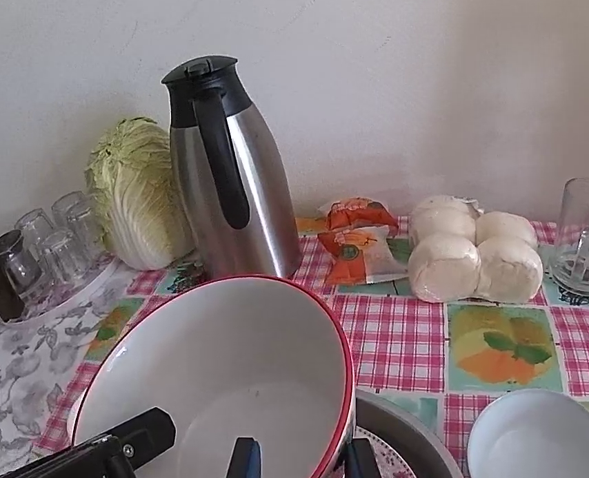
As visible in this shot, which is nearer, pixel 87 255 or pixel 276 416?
pixel 276 416

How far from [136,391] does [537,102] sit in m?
0.585

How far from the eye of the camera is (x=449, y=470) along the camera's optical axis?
0.229m

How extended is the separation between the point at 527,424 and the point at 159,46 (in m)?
0.642

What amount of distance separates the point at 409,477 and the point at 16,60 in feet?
2.748

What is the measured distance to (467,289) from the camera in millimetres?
422

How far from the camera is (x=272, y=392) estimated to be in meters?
0.172

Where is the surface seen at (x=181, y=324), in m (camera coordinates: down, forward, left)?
(0.035, 0.173, 0.048)

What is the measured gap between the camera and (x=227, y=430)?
0.169 metres

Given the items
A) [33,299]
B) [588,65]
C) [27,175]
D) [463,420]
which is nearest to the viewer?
[463,420]

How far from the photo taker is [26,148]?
2.295ft

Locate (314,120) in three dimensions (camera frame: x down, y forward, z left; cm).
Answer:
(-17.2, 59.2, -2.8)

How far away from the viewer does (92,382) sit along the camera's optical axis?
15.3 centimetres

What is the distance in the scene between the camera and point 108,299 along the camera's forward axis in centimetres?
56.6

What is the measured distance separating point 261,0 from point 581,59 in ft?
1.395

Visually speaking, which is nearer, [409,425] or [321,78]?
[409,425]

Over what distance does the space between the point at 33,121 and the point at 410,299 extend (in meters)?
0.712

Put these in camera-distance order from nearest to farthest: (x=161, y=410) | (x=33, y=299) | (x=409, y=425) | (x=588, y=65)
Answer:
(x=161, y=410) → (x=409, y=425) → (x=588, y=65) → (x=33, y=299)

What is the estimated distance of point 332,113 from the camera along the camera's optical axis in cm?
58.1

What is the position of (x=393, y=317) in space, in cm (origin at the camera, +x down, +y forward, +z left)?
(8.0, 43.2, -10.4)

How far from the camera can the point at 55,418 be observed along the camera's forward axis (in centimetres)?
39.5

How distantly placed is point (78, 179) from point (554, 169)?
0.802 metres

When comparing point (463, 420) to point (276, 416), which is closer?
point (276, 416)
